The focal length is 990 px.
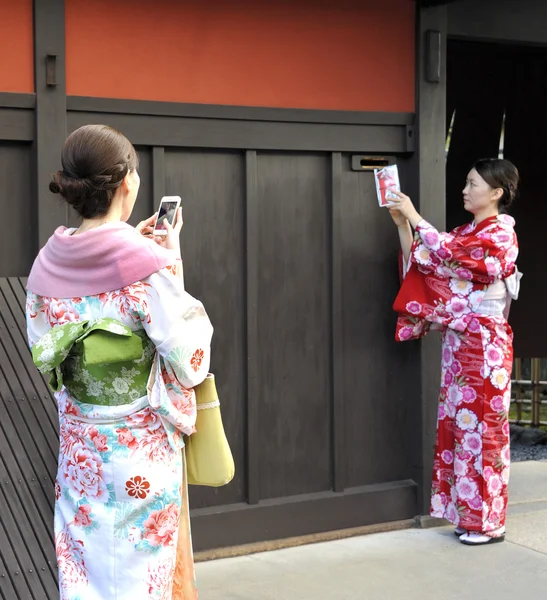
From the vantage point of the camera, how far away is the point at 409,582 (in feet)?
13.9

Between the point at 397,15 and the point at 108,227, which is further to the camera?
the point at 397,15

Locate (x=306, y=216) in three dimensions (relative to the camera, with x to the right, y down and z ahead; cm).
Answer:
(16, -41, 490)

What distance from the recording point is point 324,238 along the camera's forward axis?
4.96 metres

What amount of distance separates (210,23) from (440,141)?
1.38 metres

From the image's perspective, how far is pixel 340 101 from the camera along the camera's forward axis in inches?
194

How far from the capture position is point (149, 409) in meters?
2.73

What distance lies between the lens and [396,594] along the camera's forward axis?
407 centimetres

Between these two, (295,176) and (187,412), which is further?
(295,176)

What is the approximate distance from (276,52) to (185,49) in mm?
486

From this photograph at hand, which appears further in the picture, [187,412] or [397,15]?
[397,15]

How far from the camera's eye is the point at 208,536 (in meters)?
4.58

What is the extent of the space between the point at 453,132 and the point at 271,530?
10.6ft

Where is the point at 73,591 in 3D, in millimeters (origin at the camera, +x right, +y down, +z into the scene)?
(-565, 823, 2787)

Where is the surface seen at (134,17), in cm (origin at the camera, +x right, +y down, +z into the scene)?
(-61, -124, 434)

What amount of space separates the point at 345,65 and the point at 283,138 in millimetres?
536

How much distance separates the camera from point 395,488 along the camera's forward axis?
201 inches

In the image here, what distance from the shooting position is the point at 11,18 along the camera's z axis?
4039 mm

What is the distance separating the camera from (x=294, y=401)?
489cm

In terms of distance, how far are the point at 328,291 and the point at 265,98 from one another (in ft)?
3.29

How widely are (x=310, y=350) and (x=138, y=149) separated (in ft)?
4.31
